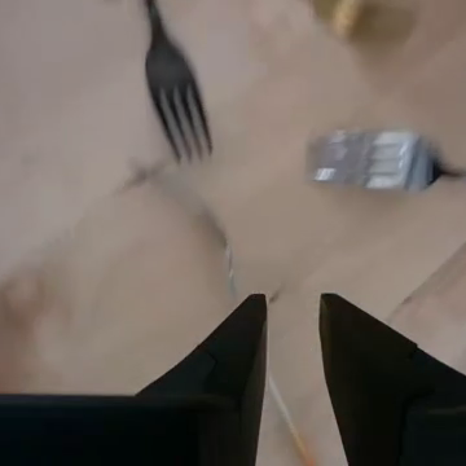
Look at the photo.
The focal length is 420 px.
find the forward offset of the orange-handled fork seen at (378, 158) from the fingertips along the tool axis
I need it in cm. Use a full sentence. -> Measured along the approach axis, the fingertips are short of the orange-handled fork seen at (378, 158) by 11.0 cm.
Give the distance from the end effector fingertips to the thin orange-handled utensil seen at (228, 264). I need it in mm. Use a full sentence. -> The thin orange-handled utensil seen at (228, 264) sits 107 mm from the gripper's fingertips.
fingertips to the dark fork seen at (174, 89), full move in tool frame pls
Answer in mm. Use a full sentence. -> Measured from the fingertips in the gripper frame, the dark fork seen at (174, 89) lies 49 mm left, 53 mm up and 121 mm forward.
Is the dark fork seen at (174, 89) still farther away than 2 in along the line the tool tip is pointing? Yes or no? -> Yes.
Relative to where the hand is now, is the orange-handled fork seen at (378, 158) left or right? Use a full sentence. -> To grasp the orange-handled fork seen at (378, 158), the jaws have to slide right.
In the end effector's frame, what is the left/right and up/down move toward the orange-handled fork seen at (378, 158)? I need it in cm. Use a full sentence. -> The in-plane displacement from the gripper axis to the orange-handled fork seen at (378, 158) amounts to 5.2 cm right and 2.2 cm up.
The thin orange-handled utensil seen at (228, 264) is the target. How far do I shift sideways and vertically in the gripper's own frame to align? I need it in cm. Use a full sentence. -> The in-plane displacement from the gripper axis to the thin orange-handled utensil seen at (228, 264) amounts to 2.2 cm left and 3.1 cm down.
